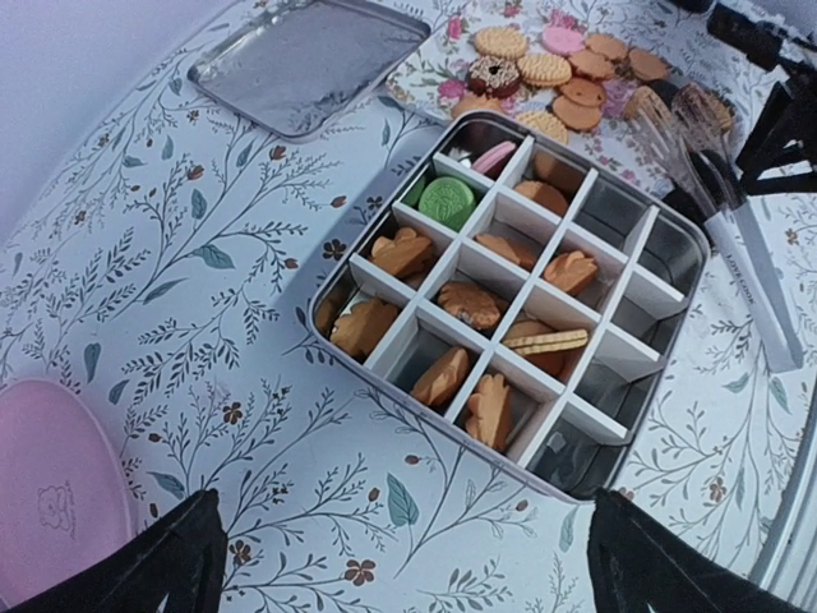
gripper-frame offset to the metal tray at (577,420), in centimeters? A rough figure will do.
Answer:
9 right, 7 down and 11 forward
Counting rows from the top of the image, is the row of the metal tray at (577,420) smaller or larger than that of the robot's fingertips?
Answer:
smaller
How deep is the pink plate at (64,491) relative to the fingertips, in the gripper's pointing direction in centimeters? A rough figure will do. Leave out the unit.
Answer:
9
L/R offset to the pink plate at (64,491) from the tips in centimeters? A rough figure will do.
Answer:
25 left
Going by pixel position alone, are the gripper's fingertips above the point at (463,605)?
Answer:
yes
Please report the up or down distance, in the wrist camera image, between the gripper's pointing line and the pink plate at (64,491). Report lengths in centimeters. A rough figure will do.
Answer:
14 down
